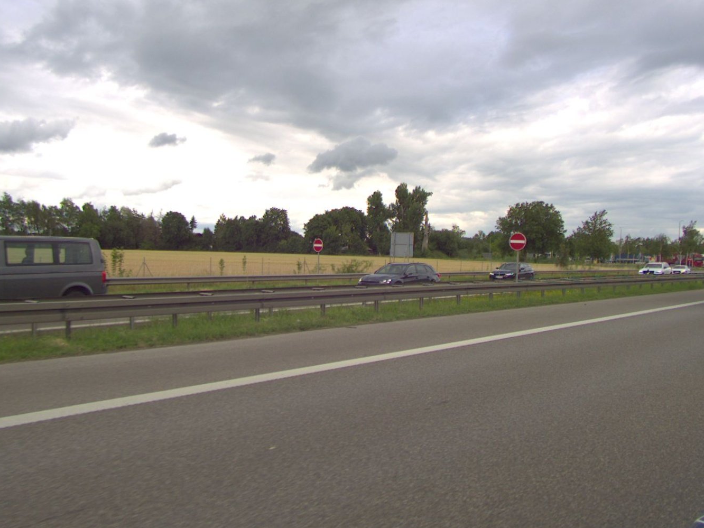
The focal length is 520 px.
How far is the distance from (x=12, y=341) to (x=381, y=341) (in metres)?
6.11

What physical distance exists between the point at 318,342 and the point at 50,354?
14.1 ft

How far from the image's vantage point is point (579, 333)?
451 inches

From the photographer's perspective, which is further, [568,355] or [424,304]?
[424,304]

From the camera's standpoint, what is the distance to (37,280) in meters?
11.5

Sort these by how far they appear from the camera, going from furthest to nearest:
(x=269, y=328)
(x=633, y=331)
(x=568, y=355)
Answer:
(x=633, y=331), (x=269, y=328), (x=568, y=355)

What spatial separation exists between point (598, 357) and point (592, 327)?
160 inches

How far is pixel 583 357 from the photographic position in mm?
8699

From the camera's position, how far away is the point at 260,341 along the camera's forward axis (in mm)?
9174

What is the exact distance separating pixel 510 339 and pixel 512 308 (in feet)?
21.7

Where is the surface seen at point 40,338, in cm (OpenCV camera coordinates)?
(-584, 135, 928)

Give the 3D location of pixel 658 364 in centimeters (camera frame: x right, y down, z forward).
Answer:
(445, 142, 827)

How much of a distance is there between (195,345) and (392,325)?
15.5ft

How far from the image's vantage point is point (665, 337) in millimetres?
11189

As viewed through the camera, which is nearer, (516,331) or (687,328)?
(516,331)

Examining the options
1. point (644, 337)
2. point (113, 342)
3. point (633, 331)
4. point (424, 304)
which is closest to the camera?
point (113, 342)

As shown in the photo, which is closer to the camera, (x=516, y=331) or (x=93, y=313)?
(x=93, y=313)

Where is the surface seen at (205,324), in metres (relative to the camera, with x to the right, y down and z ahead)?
(-2.94, 1.18, 10.28)

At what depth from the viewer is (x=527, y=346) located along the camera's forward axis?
9.54 metres

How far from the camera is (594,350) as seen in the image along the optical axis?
939 centimetres

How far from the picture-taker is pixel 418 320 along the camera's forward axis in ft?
42.7

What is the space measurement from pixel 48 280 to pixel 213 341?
18.1 feet

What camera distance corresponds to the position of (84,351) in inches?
300
